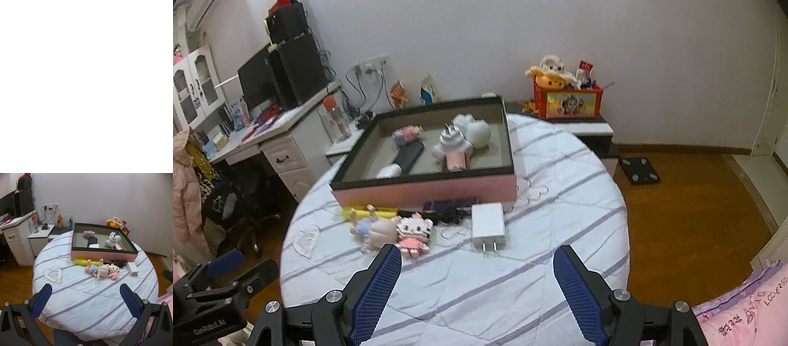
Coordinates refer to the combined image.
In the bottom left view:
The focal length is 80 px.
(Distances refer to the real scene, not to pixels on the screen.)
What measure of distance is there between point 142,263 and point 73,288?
34.9 cm

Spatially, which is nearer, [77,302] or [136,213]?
[77,302]

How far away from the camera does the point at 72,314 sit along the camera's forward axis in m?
0.170

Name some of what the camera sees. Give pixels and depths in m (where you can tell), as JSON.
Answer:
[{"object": "white desk", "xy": [13, 233]}, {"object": "striped white cloth", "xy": [87, 299], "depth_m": 0.204}, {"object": "yellow marker", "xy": [81, 261], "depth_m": 0.285}, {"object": "white charger plug", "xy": [132, 268], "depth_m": 0.283}, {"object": "baby doll", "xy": [97, 270], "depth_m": 0.258}]

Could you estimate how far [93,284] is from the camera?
24.2 centimetres

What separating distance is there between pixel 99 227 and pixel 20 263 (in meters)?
1.297

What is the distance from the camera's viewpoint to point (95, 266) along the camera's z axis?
27.2cm

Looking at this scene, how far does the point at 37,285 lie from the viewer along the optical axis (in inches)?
8.32

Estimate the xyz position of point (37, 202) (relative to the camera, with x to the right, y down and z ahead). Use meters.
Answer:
(-0.763, -0.887, 0.872)

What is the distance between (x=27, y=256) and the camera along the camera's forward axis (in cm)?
94.2

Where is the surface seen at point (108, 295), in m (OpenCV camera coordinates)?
(0.064, 0.105, 0.218)

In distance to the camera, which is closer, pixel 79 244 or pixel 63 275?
pixel 63 275

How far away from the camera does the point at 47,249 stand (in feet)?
1.076

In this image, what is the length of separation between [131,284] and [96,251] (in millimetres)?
173

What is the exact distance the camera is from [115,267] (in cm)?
27.5

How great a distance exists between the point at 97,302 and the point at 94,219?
1.245 meters

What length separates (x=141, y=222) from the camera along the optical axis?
118.1cm

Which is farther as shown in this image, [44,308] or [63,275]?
[63,275]
